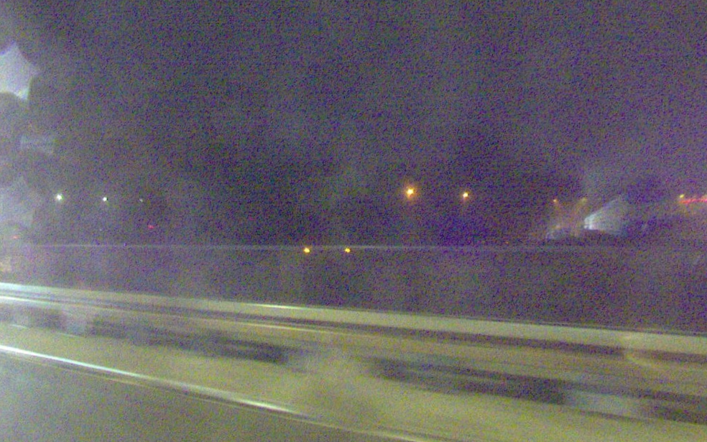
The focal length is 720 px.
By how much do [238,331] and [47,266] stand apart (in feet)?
30.1

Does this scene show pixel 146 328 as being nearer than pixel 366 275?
Yes

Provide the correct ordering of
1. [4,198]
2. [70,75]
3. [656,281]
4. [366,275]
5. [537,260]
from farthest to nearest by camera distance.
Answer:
[4,198] > [366,275] > [537,260] > [656,281] > [70,75]

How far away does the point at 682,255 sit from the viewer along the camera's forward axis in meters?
7.87

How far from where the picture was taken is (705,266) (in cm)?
769

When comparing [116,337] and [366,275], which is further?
[366,275]

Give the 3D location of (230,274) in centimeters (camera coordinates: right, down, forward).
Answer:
(-198, 82, 1121)

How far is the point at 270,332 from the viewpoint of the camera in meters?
6.81

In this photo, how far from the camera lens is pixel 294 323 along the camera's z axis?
22.3 ft

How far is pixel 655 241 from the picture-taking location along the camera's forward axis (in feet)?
26.1

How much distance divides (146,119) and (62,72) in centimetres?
37

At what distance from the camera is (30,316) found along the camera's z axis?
980 cm

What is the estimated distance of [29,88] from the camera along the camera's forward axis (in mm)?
2418

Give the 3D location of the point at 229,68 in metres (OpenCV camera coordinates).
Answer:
(-0.40, -0.48, 2.27)

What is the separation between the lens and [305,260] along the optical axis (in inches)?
402

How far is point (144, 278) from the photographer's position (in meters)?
12.3

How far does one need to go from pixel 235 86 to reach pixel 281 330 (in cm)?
476

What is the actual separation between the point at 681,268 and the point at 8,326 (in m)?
8.73

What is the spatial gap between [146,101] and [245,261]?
8.67 m

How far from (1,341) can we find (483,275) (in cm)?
643

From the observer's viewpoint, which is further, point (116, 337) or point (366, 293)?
point (366, 293)

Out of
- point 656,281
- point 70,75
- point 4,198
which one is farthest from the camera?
point 4,198

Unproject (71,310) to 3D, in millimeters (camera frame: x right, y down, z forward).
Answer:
(-3599, 1109, 8681)
